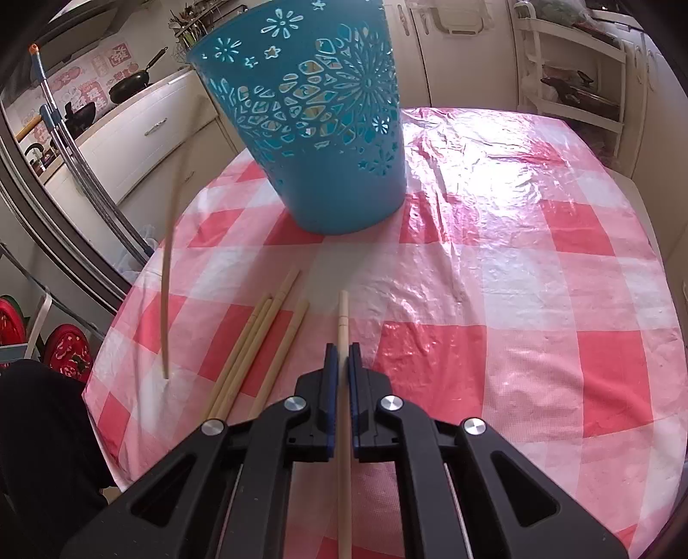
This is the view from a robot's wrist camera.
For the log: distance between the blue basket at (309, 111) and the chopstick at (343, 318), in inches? Roughly 4.4in
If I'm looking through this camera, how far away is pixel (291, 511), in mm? Roughly 88mm
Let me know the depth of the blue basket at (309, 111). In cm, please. Roughly 11.0cm
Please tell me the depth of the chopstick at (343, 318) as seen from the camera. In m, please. Roughly 0.143m
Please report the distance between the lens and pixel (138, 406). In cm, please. Roughly 14.1cm
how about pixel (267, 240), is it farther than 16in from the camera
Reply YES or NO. NO
